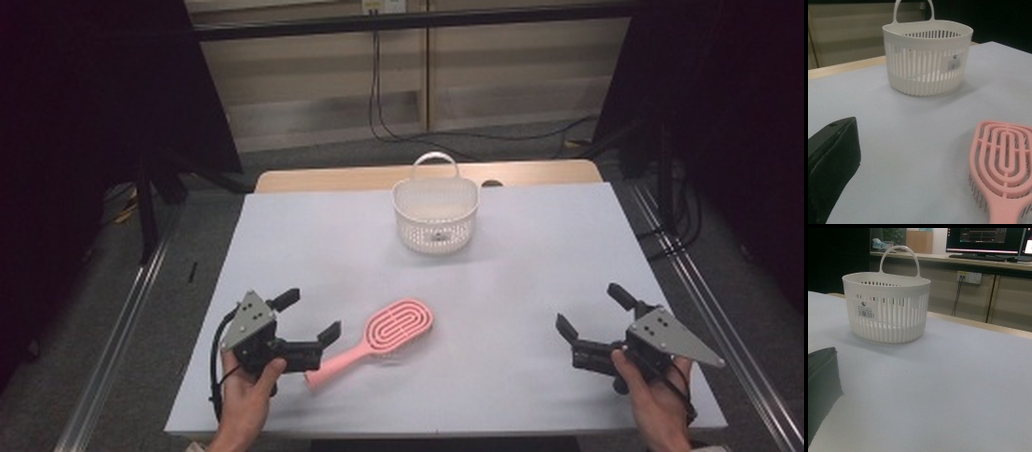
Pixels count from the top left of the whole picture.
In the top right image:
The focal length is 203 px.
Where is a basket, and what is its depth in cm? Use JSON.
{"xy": [927, 58], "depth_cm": 30.5}
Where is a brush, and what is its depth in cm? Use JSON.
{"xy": [1006, 170], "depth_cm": 18.6}
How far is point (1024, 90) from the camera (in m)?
0.403
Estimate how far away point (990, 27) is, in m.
1.130
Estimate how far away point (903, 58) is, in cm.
31.2
